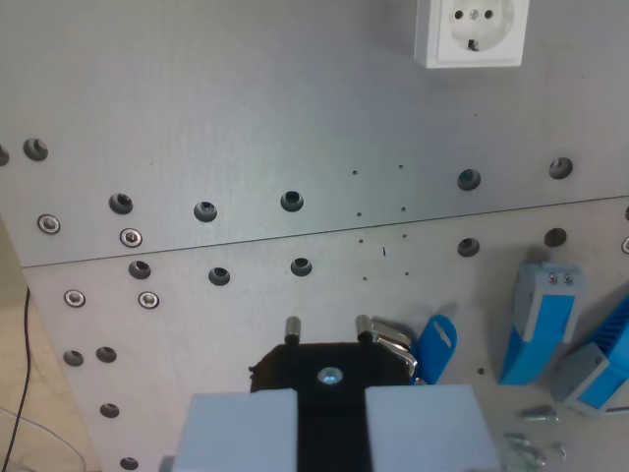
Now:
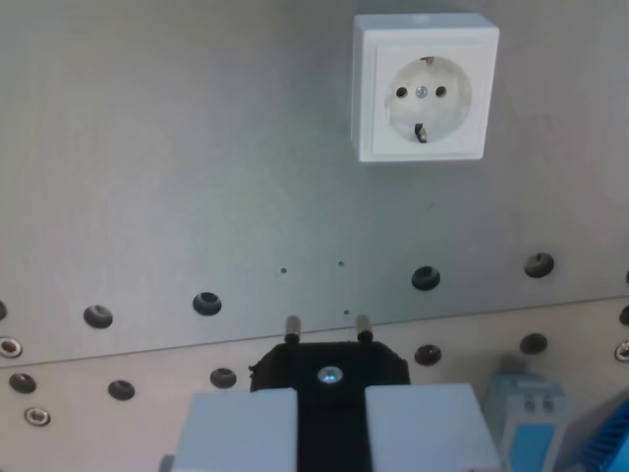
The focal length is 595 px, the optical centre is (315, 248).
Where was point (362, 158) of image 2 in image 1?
[428, 65]
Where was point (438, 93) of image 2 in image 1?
[487, 16]
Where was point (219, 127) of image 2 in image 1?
[311, 50]
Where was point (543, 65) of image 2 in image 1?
out of view
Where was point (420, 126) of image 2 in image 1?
[472, 41]
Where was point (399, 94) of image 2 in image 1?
[457, 16]
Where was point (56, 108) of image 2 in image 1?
[187, 35]
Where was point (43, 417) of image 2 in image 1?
[153, 300]
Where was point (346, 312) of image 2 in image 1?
[403, 209]
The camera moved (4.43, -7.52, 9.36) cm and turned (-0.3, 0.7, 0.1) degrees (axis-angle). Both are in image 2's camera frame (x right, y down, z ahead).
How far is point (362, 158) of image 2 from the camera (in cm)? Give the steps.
Same point in image 1: (428, 65)
Lens distortion: small
Without the rotation = (428, 65) rotated by (0.3, -0.7, -0.1) degrees = (420, 62)
Shift in y = 62 - 158 = -96 px
Pixels from centre = 62 - 248 = -186 px
Depth = (focal length × move down - pixels from centre × move ahead) / shift = (595 × (-7.52) - (-186) × 9.36) / (-96) = (-4474.4 - (-1740.96)) / (-96) = -2733.44 / (-96) = 28.5 cm
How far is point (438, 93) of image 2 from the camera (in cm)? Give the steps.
Same point in image 1: (487, 16)
Lens distortion: small
Without the rotation = (487, 16) rotated by (0.3, -0.7, -0.1) degrees = (479, 13)
Shift in y = 13 - 93 = -80 px
Pixels from centre = 13 - 248 = -235 px
Depth = (focal length × move down - pixels from centre × move ahead) / shift = (595 × (-7.52) - (-235) × 9.36) / (-80) = (-4474.4 - (-2199.6)) / (-80) = -2274.8 / (-80) = 28.4 cm
